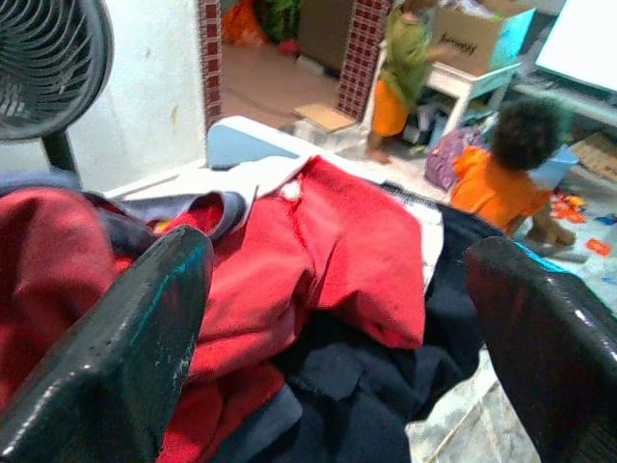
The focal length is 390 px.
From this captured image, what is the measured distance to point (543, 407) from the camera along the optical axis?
0.230 ft

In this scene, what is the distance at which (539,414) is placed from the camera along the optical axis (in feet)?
0.234

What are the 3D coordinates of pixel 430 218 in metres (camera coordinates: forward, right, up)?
(0.341, 0.107, 0.010)

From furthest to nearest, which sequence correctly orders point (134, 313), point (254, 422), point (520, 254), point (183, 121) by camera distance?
1. point (183, 121)
2. point (254, 422)
3. point (520, 254)
4. point (134, 313)

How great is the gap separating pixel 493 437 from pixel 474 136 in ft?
3.282

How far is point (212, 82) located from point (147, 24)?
0.242 meters

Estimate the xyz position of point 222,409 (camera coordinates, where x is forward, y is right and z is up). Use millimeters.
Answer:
(195, -44, -92)

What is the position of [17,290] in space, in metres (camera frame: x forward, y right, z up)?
(0.126, -0.096, -0.020)

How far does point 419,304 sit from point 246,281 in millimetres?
147

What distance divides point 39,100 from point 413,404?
579 mm

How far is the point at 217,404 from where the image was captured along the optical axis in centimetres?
19.1

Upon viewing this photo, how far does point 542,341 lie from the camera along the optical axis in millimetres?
69

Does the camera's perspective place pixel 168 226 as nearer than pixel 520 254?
No

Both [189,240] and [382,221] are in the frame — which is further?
[382,221]

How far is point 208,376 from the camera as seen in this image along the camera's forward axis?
0.587 ft

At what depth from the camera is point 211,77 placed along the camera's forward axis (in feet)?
3.897

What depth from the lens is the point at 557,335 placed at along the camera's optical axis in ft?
0.212

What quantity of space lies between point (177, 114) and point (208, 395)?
1.150 metres

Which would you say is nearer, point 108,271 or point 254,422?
point 108,271

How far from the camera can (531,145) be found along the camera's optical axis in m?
1.012

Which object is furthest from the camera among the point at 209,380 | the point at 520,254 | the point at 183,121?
the point at 183,121

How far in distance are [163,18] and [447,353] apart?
1.096 m

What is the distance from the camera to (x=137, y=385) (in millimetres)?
61
